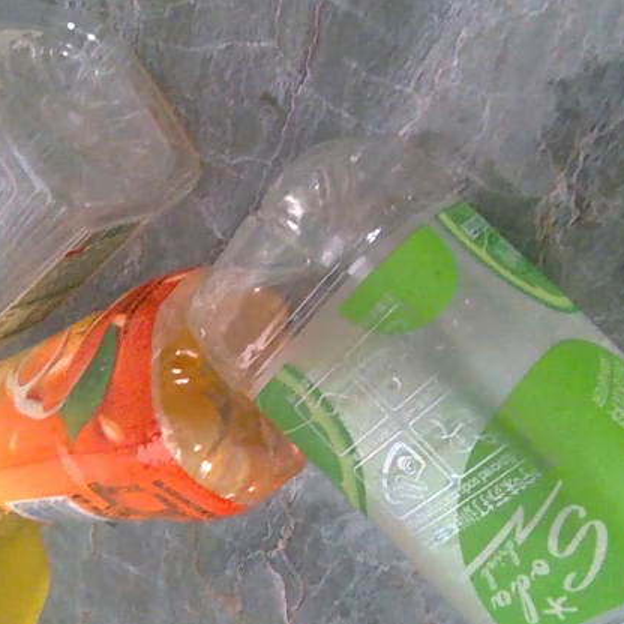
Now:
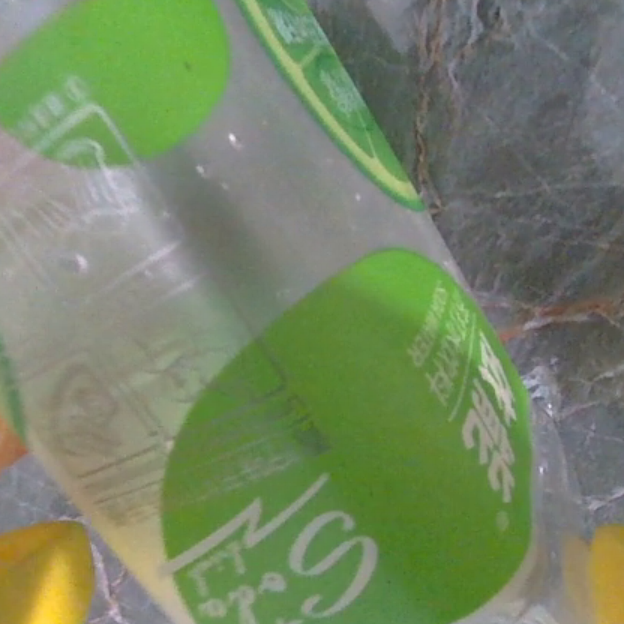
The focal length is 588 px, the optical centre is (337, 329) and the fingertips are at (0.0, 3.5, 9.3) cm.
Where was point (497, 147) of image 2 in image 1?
[593, 287]
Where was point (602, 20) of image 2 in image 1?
out of view
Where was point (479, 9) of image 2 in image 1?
[576, 202]
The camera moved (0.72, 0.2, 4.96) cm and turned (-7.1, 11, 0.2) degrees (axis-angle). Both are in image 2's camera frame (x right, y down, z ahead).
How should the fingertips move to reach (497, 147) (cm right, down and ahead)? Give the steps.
In image 1: (593, 287)
Lens distortion: small
Without the rotation = (593, 287) rotated by (7.1, -11, -0.2) degrees = (470, 217)
Disparity in y = 217 - 147 = 70 px
Pixels from centre = 217 - 329 = -112 px
Depth = (focal length × move down - pixels from centre × move ahead) / disparity = (588 × 0.2 - (-112) × 4.96) / 70 = (117.6 - (-555.52)) / 70 = 673.12 / 70 = 9.6 cm
Right of the camera = (x - centre x) × depth / focal length = (497 - 337) × 9.6 / 588 = 2.6 cm
Down from the camera = (y - centre y) × depth / focal length = (147 - 329) × 9.6 / 588 = -3.0 cm
From the fingertips = (right, down, depth) - fingertips = (2.6, -3.0, 9.6) - (0.0, 3.5, 9.3) = (2.6, -6.5, 0.3) cm
Would the fingertips close on that exact spot? no
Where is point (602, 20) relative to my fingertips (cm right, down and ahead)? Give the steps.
In image 1: out of view, so can't triangulate
Estimated depth ≈ 8.5 cm
Right of the camera = (x - centre x) × depth / focal length = (602 - 337) × 8.5 / 588 = 3.8 cm
Down from the camera = (y - centre y) × depth / focal length = (20 - 329) × 8.5 / 588 = -4.5 cm
From the fingertips = (right, down, depth) - fingertips = (3.8, -4.5, 8.5) - (0.0, 3.5, 9.3) = (3.8, -8.0, -0.8) cm
Would the fingertips close on that exact spot? no
